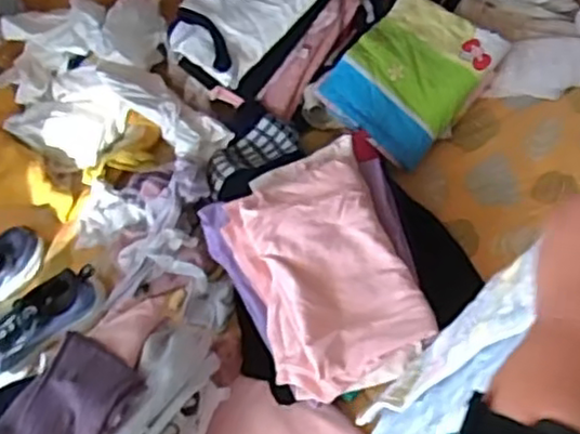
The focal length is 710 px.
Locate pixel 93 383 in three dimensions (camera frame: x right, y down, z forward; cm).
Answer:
(-21.6, 18.6, 82.9)

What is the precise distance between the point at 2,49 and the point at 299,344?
27.93 inches

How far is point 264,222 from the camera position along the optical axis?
0.896 meters

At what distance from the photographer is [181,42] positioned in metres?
1.074

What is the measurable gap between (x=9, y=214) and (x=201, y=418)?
0.509m

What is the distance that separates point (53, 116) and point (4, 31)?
0.151 m

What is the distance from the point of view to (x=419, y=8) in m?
1.062

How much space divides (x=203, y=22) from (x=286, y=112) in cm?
17.8

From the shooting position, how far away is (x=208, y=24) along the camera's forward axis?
1.033m

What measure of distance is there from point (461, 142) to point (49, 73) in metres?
0.655

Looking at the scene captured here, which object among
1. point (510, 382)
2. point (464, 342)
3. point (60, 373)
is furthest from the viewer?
point (60, 373)

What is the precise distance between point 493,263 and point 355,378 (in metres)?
0.294

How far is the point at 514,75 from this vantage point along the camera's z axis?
3.417ft

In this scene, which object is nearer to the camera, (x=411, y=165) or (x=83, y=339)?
(x=83, y=339)

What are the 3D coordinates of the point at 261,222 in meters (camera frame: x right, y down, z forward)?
(-0.033, 0.007, 0.896)

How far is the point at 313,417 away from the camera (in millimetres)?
901

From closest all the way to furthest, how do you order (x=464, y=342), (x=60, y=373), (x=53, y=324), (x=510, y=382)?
(x=510, y=382), (x=464, y=342), (x=60, y=373), (x=53, y=324)

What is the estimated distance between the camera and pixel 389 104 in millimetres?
1036

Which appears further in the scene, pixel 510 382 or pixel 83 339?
pixel 83 339

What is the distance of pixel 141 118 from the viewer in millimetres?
1174

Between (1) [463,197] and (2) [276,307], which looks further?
(1) [463,197]

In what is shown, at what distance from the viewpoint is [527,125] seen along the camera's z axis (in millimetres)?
1040

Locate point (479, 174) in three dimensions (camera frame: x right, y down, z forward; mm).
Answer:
(280, -62, 1027)
